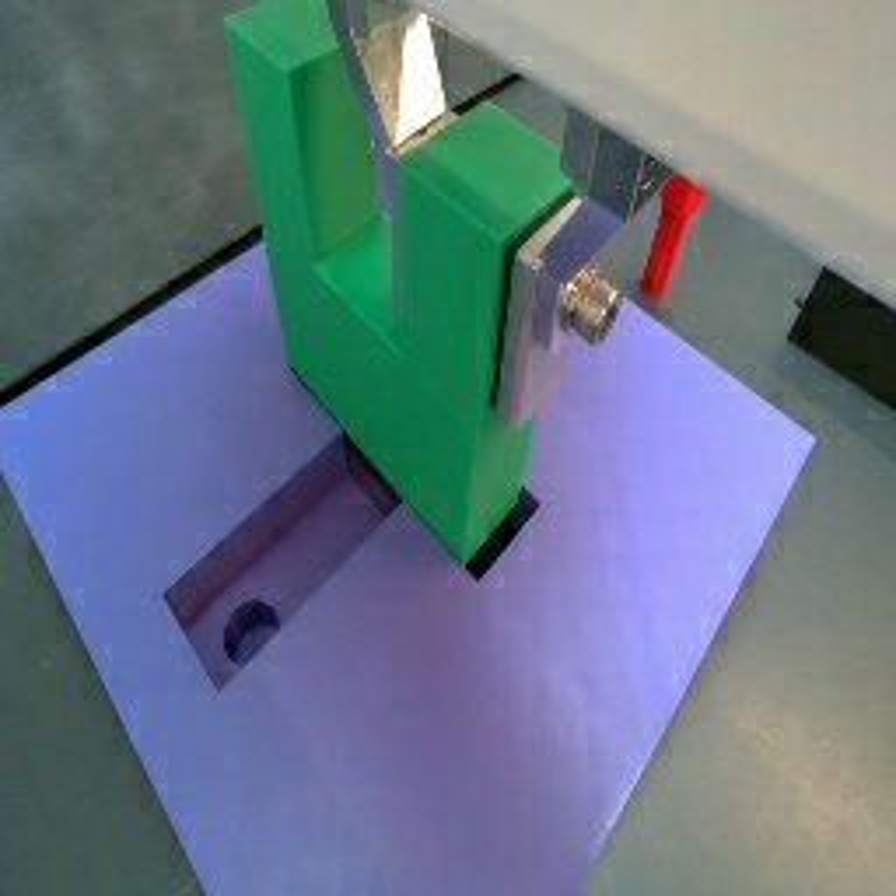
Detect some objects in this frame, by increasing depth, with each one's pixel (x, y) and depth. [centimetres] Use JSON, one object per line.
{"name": "purple square board", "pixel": [421, 726], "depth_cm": 15.8}
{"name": "red plastic peg", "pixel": [680, 197], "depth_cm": 29.7}

